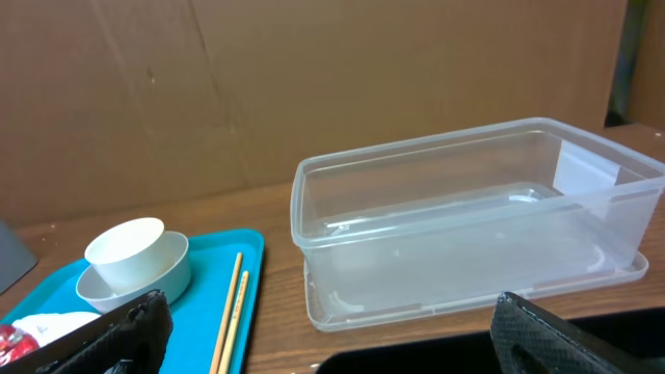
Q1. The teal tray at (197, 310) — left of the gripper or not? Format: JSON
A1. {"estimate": true}

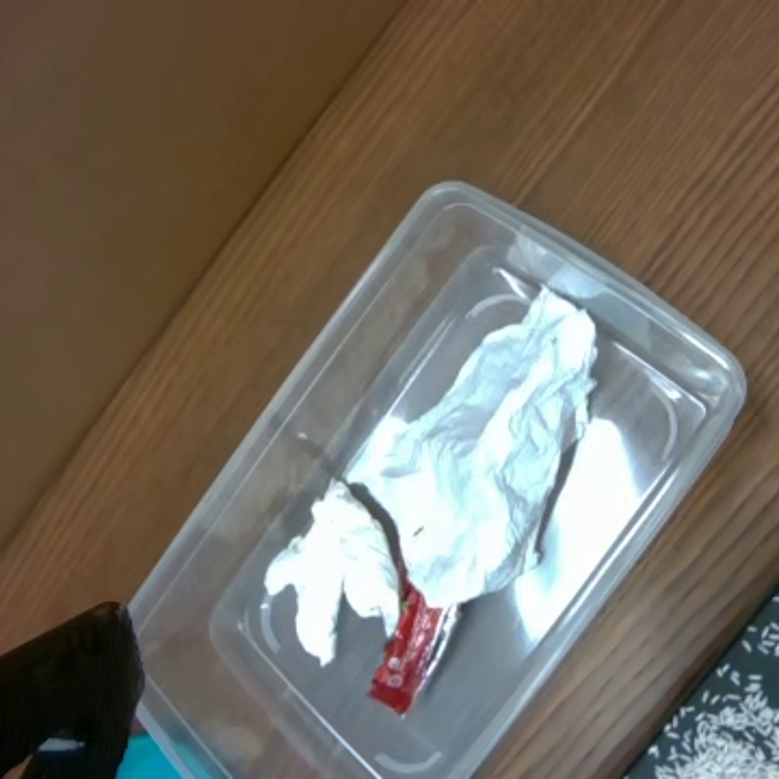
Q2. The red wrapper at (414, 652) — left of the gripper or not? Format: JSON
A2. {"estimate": true}

